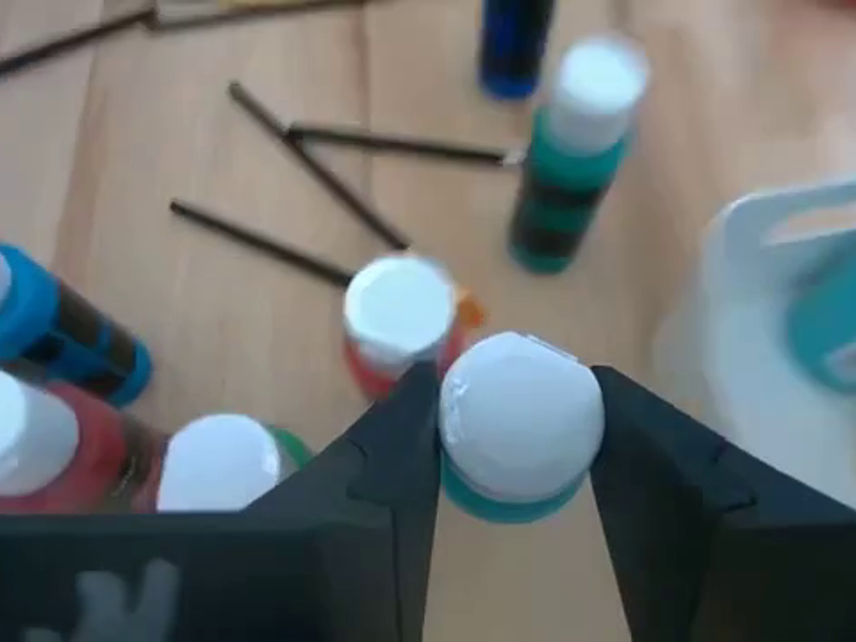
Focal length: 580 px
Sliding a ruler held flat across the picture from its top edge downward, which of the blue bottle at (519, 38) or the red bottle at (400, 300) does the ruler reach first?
the blue bottle

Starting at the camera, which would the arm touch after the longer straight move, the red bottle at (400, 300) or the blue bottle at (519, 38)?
the blue bottle

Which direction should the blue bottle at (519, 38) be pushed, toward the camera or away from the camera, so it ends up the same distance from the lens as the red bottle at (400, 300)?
toward the camera

